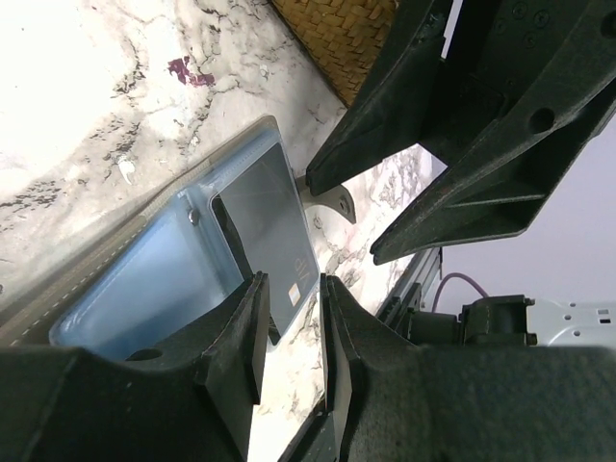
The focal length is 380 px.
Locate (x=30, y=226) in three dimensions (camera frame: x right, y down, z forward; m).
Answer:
(-0.074, -0.002, 0.099)

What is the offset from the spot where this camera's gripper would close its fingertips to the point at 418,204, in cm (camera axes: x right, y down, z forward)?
(5.0, -3.1, 0.4)

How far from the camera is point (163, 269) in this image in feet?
0.407

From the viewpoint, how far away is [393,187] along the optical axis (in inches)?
17.09

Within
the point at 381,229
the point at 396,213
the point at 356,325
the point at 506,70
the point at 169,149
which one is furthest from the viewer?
the point at 396,213

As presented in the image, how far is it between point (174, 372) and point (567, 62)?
15.1cm

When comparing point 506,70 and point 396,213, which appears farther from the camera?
point 396,213

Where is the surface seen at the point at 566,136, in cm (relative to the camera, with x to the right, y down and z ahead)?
(10.1, -3.9, 14.8)

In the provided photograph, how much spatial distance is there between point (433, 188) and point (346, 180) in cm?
6.3

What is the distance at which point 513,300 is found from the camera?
41.3cm

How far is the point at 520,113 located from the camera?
0.137 meters

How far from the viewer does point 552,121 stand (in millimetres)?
131

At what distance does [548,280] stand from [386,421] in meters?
0.753

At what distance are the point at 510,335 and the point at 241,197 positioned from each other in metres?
0.353

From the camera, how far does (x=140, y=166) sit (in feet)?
0.421

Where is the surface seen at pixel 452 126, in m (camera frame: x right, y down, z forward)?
(0.076, -0.058, 0.201)

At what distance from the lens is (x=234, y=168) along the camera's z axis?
6.03 inches

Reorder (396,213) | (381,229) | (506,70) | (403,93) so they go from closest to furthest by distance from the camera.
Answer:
(506,70) → (403,93) → (381,229) → (396,213)

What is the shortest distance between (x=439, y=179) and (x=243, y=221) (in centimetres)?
8.2

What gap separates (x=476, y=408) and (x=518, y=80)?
17.4cm

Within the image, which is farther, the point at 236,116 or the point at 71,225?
the point at 236,116

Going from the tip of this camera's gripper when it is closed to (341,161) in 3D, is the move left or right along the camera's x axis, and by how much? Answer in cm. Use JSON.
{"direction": "right", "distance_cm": 2.2}

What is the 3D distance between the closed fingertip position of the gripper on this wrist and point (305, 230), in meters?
0.063

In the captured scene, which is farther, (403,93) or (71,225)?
(403,93)

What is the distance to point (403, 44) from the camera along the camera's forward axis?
172 mm

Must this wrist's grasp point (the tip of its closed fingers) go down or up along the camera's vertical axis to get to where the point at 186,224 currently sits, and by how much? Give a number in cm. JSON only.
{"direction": "up", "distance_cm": 2.3}

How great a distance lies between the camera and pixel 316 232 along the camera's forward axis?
0.838ft
